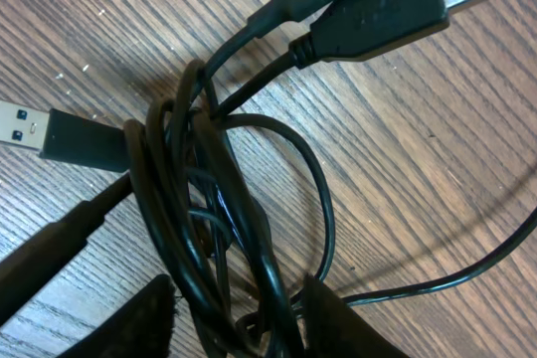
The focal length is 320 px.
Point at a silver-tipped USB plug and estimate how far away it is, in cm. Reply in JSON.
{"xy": [23, 125], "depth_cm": 8.7}
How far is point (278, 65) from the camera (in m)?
0.09
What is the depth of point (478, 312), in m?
0.19
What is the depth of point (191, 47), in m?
0.14
